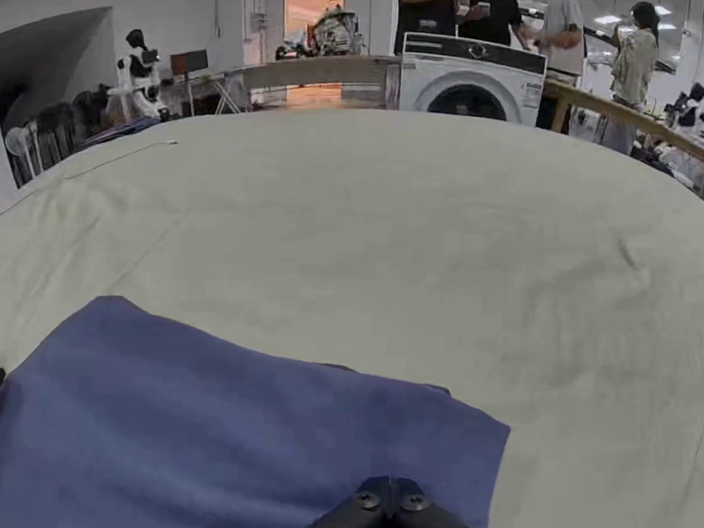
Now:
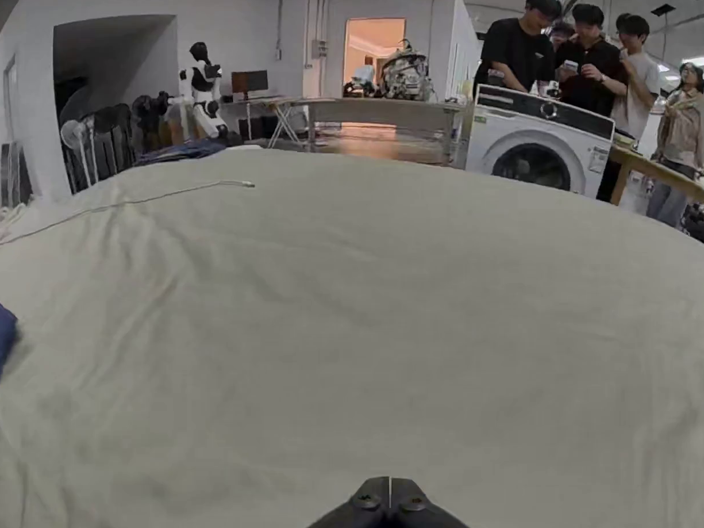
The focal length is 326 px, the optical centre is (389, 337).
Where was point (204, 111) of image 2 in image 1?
[145, 96]
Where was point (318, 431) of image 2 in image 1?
[187, 286]
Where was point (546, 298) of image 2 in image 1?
[431, 181]
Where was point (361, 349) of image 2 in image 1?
[238, 228]
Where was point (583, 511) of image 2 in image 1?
[441, 331]
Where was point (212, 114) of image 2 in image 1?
[152, 98]
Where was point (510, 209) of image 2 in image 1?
[420, 130]
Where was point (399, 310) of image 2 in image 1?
[279, 200]
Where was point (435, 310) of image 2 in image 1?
[313, 195]
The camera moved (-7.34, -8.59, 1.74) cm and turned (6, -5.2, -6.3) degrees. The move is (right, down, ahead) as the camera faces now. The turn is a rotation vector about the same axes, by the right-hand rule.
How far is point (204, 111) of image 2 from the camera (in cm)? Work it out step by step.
Match in image 1: (145, 96)
Lens distortion: too large to triangulate
Estimated depth ≈ 265.6 cm
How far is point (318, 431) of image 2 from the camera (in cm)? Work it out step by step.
Match in image 1: (187, 286)
Lens distortion: too large to triangulate
Estimated depth ≈ 19.3 cm
